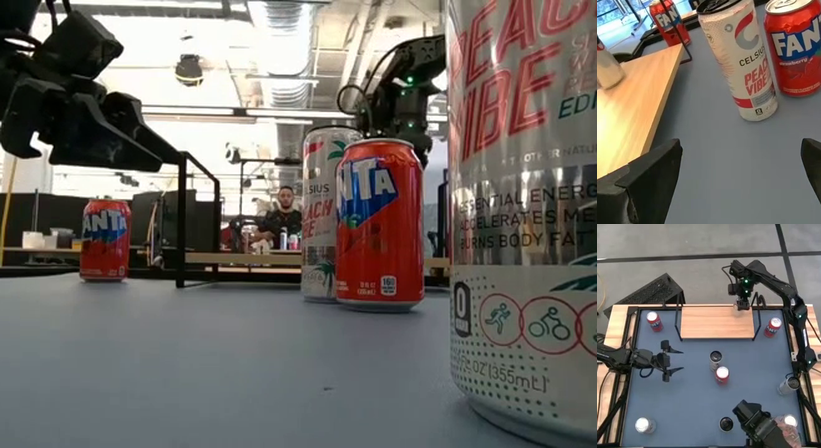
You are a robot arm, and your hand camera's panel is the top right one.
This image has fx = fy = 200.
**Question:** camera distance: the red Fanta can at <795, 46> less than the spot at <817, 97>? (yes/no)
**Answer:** Yes.

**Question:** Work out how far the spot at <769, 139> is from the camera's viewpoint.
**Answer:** 26.6 cm.

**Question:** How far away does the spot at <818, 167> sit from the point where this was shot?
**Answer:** 8.6 cm.

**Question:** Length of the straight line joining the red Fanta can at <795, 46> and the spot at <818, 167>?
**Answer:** 18.5 cm.

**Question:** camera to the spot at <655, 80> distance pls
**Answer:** 40.5 cm.

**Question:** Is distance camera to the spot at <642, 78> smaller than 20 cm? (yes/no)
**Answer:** No.

